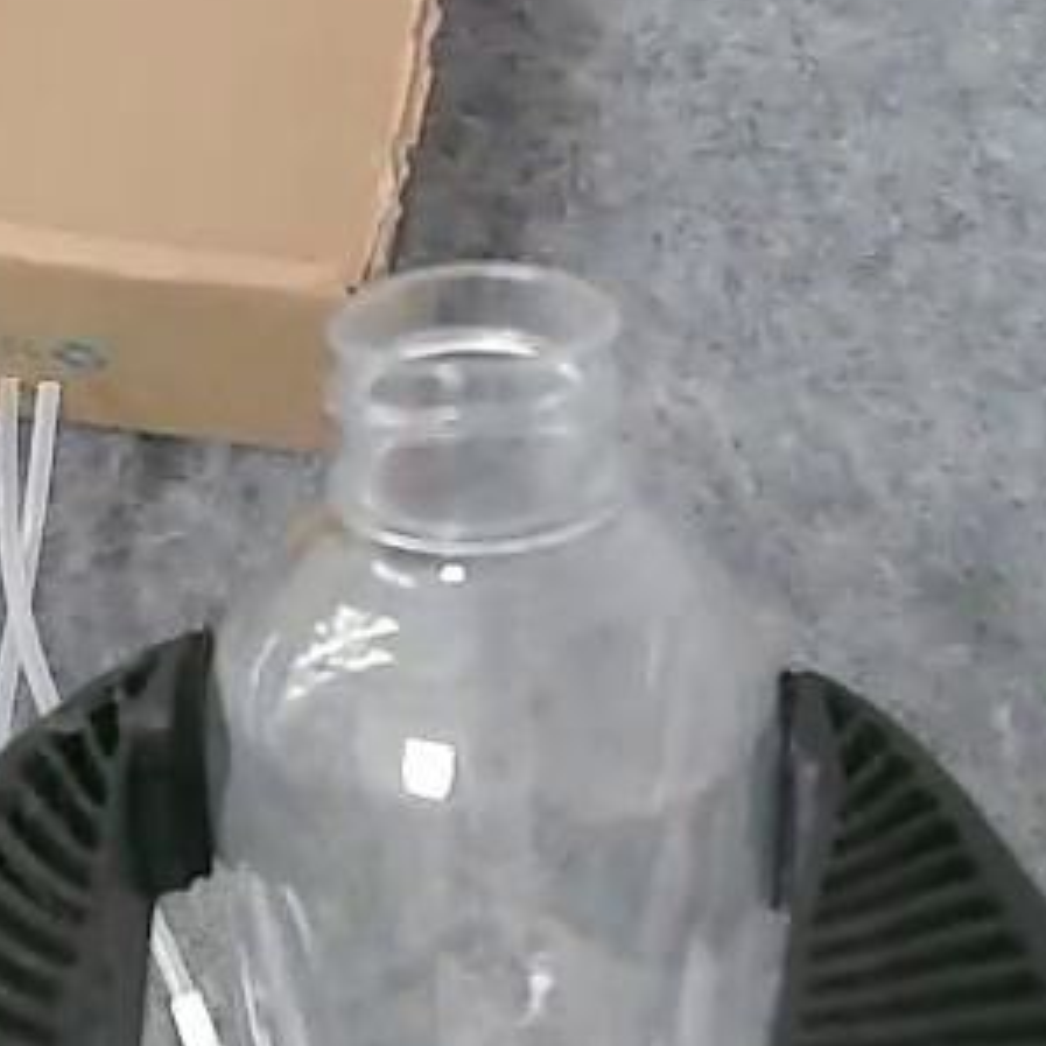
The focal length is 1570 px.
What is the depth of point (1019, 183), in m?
0.271
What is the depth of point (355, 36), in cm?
28.1
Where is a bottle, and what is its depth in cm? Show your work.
Location: (495, 799)
Opposite edges: (222, 776), (767, 776)
Apparent size = 767 − 222 = 545 px
Physical size ≈ 4.3 cm
Distance from the camera = focal length × physical size / apparent size = 1570 × 4.3 / 545 = 12.4 cm
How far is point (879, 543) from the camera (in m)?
0.244
